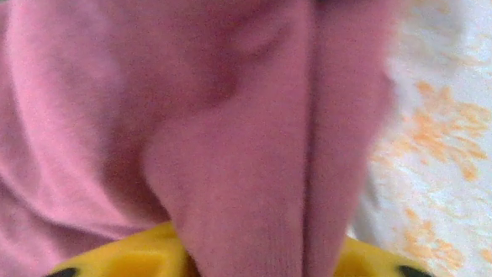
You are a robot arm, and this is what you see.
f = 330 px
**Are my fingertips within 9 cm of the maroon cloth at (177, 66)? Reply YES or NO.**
YES

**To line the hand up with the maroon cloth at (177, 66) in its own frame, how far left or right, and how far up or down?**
left 1.8 cm, up 4.1 cm

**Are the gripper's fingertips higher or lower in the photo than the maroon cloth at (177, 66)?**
lower

